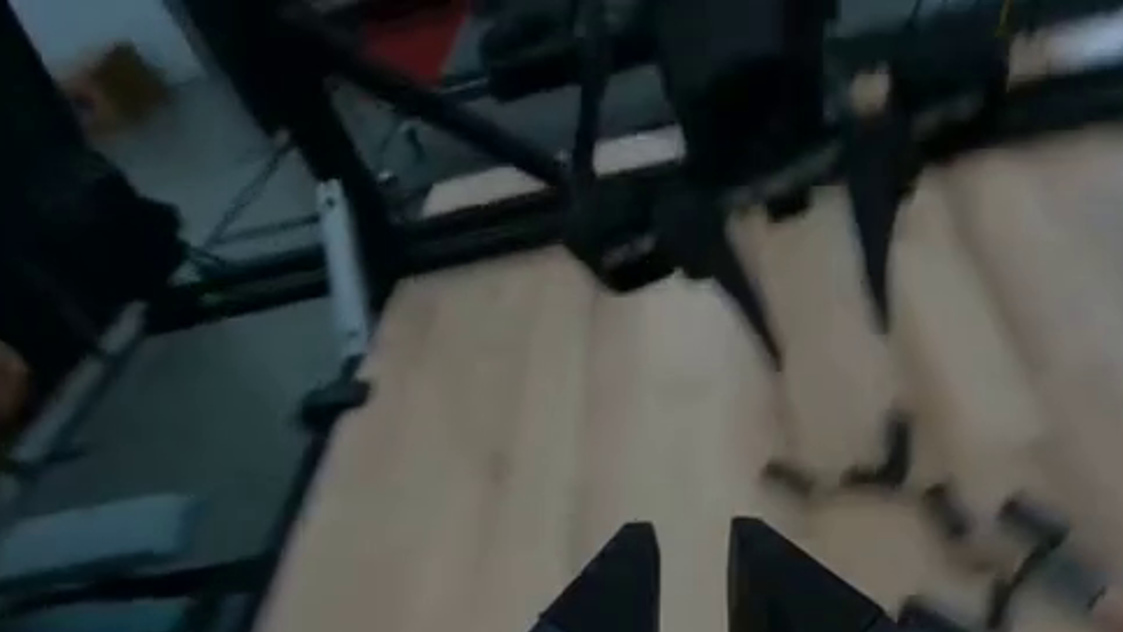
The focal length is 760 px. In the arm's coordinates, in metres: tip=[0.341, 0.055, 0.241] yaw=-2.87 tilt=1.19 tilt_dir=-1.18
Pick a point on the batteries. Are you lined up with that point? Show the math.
Batteries: pixel (949, 523)
Going straight down, the gripper lands: below the image
Error right in the image ≈ 0.096 m
Error up in the image ≈ 0.173 m
Image right, in the arm's axes = (cos(yaw), sin(yaw)) = (cos(-2.87), sin(-2.87)) = (-0.963, -0.268)
Image up, in the arm's axes = (-sin(yaw), cos(yaw)) = (0.268, -0.963)
Move = error right * image right + error up * image up = 0.096 * (-0.963, -0.268) + 0.173 * (0.268, -0.963) = (-0.046, -0.192) m
Target = tip + move = (0.341, 0.055) + (-0.046, -0.192) = (0.295, -0.137) m
Length of the move = sqrt((-0.046)^2 + (-0.192)^2) = 0.197 m
Lined up (within 0.02 m)? 0.197 >= 0.02, so no
